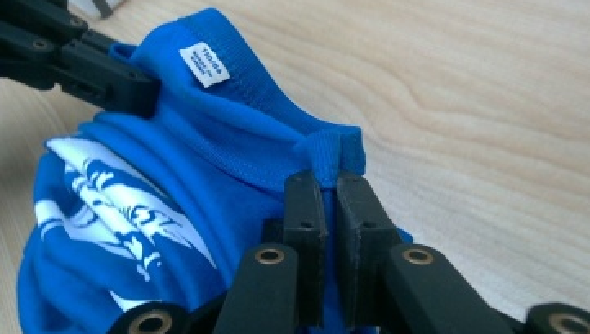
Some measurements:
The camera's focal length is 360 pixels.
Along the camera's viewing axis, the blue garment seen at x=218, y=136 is 125 millimeters out.
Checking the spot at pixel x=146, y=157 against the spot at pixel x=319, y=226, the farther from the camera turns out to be the spot at pixel x=146, y=157.
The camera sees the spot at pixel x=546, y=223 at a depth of 126 millimeters.
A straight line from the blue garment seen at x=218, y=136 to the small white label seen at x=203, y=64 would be 26 millimeters long.
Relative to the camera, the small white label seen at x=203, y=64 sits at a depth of 125 millimeters.
